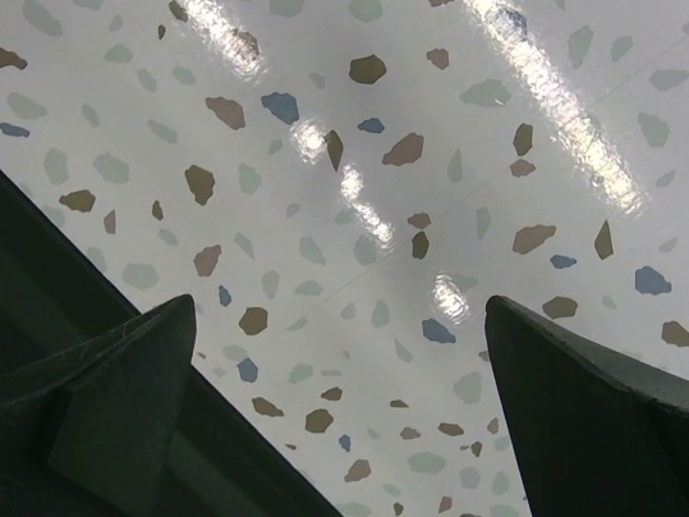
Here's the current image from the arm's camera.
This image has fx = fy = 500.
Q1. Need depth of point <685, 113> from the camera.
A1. 0.206 m

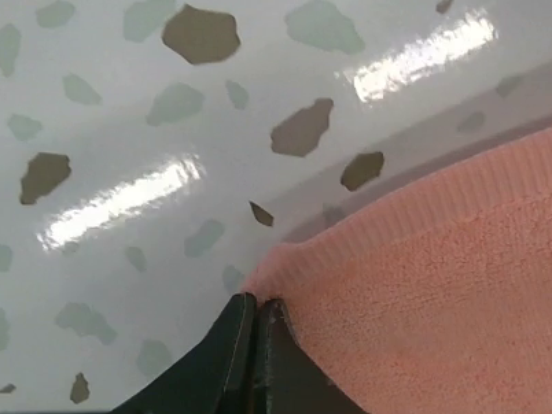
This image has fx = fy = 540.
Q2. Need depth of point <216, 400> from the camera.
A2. 0.078 m

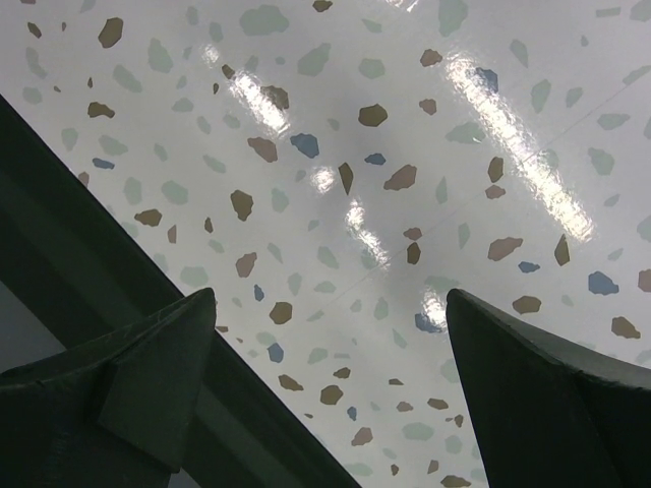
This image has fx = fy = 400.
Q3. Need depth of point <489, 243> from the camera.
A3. 0.234 m

